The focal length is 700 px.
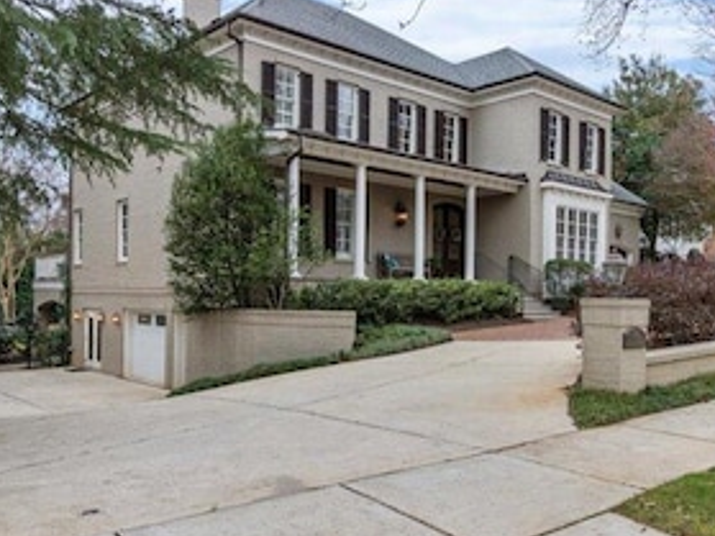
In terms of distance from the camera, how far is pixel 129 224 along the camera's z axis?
18443mm

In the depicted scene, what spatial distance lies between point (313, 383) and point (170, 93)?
4160 mm

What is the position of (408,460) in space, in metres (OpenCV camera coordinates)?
(0.39, 1.41, 5.04)

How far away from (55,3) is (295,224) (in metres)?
7.26

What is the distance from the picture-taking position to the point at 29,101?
19.7 feet

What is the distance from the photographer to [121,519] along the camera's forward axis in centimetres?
396

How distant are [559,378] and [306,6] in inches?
547

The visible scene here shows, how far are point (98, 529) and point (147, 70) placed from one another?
4.00 m

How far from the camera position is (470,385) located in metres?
8.26

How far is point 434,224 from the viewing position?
20.1m

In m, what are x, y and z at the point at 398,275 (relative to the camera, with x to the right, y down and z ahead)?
(1.11, 0.23, 17.88)

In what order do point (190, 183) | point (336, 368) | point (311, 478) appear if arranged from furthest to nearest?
point (190, 183), point (336, 368), point (311, 478)

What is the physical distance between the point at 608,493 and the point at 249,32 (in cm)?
1371

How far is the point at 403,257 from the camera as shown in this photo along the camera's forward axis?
1878cm

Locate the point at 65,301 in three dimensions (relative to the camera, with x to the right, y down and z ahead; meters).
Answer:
(-9.05, 1.11, 22.99)

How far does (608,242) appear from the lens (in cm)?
2347

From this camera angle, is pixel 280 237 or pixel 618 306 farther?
pixel 280 237

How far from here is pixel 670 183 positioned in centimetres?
2958

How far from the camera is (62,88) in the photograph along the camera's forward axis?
5.94m

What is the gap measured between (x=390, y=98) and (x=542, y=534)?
16.2m

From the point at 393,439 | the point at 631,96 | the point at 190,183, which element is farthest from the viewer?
the point at 631,96

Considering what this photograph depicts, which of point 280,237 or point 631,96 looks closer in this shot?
point 280,237
